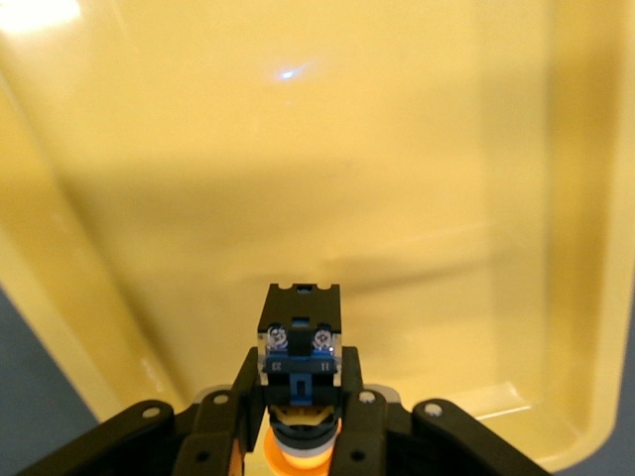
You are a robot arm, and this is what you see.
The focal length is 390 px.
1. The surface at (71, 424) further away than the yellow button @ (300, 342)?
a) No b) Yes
b
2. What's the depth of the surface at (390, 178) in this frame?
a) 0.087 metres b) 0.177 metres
b
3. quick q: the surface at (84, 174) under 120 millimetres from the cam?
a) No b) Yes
a
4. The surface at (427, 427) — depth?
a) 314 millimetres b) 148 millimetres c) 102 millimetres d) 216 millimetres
c
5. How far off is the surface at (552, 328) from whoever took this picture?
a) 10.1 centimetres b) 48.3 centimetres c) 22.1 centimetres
c
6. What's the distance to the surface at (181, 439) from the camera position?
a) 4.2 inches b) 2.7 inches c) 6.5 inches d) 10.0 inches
a
